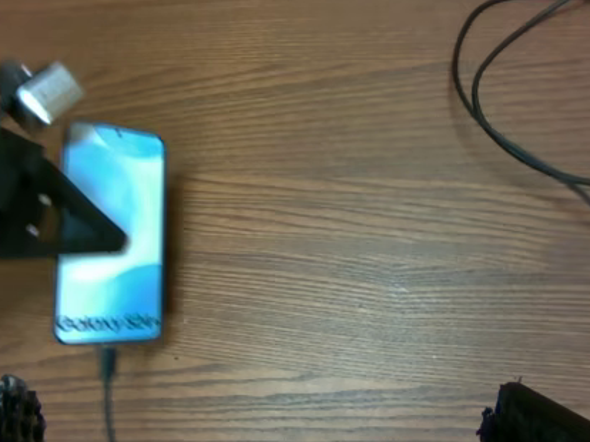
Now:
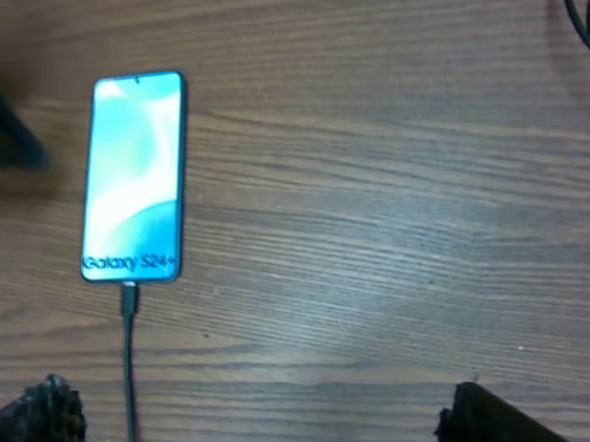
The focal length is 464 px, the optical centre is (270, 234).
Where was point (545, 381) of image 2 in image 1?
[455, 384]
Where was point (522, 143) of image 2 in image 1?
[428, 192]
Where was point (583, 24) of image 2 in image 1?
[470, 102]
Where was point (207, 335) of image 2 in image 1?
[177, 358]
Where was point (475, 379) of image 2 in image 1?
[398, 385]
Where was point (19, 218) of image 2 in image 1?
[22, 266]
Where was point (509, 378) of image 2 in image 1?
[426, 383]
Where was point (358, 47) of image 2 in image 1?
[299, 123]
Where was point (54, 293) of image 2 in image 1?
[49, 327]
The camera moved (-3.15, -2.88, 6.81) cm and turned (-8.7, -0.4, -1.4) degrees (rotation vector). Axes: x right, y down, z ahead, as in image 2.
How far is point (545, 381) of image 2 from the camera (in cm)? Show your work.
Same point in image 1: (455, 384)
Lens distortion: small
With the camera's turn undone = (455, 384) rotated by (8.7, 0.4, 1.4) degrees = (449, 314)
Parallax in x = 449 − 545 = -96 px
Pixels from centre = 449 − 270 = 179 px
Depth = (focal length × move right − pixels from centre × move ahead) ÷ parallax = (464 × (-3.15) − 179 × 6.81) ÷ (-96) = (-1461.6 − 1218.99) ÷ (-96) = -2680.59 ÷ (-96) = 27.9 cm
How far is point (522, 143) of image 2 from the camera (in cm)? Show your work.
Same point in image 1: (428, 192)
Lens distortion: small
With the camera's turn undone = (428, 192) rotated by (8.7, 0.4, 1.4) degrees = (438, 123)
Parallax in x = 438 − 522 = -84 px
Pixels from centre = 438 − 270 = 168 px
Depth = (focal length × move right − pixels from centre × move ahead) ÷ parallax = (464 × (-3.15) − 168 × 6.81) ÷ (-84) = (-1461.6 − 1144.08) ÷ (-84) = -2605.68 ÷ (-84) = 31.0 cm
